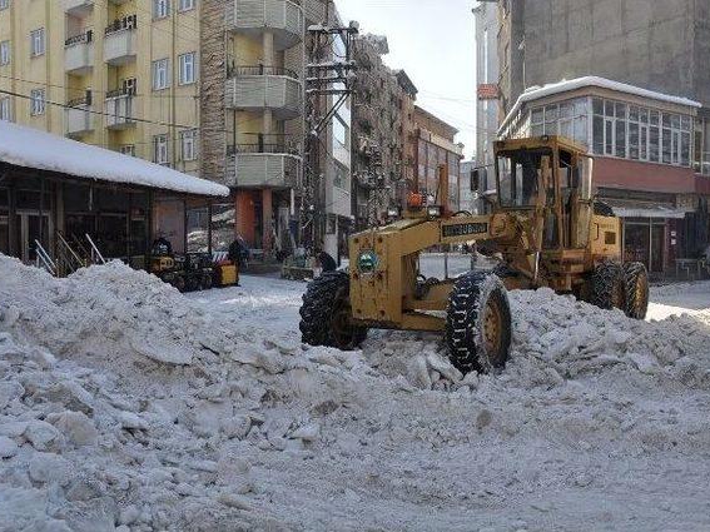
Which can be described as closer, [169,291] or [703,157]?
[169,291]

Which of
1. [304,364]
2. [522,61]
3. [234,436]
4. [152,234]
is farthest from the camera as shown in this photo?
[522,61]

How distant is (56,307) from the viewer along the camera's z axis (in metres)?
6.62

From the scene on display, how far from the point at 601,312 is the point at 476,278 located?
273 cm

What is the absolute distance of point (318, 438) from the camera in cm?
540

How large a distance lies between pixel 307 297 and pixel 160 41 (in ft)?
96.1

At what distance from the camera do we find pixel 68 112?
38638 mm

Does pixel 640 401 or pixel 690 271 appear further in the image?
pixel 690 271

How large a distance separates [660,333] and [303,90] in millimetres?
25856

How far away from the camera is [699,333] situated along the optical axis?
8650mm

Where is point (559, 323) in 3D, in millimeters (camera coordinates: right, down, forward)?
(2521, 711, 8831)

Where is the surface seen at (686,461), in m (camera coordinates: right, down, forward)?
(2.46, 1.45, 5.28)

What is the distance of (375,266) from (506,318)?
1559 mm

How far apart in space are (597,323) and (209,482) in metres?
5.92

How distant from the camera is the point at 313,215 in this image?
110ft

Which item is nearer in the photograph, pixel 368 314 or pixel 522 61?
pixel 368 314

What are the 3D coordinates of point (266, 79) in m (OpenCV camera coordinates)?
(-3.79, -7.95, 30.67)

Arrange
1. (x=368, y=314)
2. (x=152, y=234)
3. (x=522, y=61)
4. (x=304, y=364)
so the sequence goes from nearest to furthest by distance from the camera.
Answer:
(x=304, y=364) < (x=368, y=314) < (x=152, y=234) < (x=522, y=61)

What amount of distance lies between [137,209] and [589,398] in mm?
20611

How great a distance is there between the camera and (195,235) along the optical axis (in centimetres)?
3308

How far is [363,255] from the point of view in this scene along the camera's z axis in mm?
7964

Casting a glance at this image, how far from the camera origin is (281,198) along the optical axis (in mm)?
32240

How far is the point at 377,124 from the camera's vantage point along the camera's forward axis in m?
60.5
